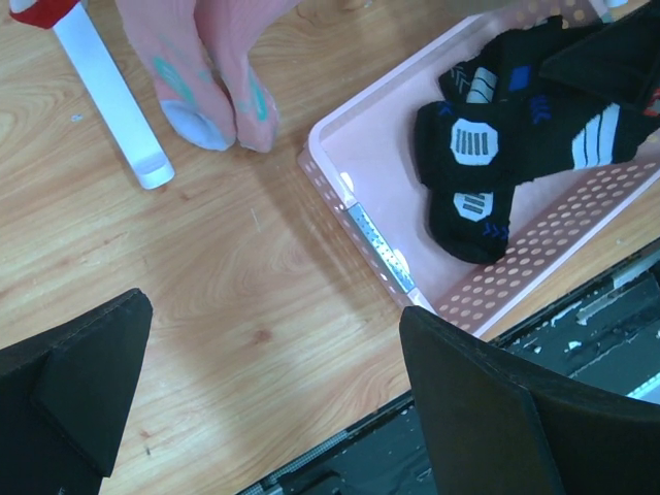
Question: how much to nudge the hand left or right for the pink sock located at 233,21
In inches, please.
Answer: left 0.8 in

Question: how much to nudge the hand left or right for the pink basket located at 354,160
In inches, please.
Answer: right 2.8 in

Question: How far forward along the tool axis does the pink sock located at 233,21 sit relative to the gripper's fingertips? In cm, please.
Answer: ~14.6 cm

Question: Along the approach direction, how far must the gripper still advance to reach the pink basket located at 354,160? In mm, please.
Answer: ~253 mm

